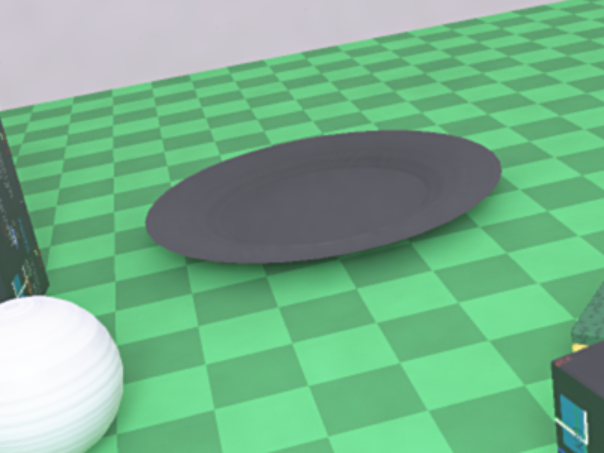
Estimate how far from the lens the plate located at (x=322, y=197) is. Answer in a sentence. The plate located at (x=322, y=197) sits about 61.4 cm away.
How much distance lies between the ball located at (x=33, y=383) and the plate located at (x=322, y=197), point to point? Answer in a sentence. That's roughly 29.1 cm.
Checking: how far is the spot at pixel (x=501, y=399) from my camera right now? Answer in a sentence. It's roughly 37.8 cm from the lens.
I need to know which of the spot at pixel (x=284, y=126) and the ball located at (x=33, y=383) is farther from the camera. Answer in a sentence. The spot at pixel (x=284, y=126) is further away.
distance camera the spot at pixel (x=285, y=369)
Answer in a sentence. Its depth is about 42.9 cm.
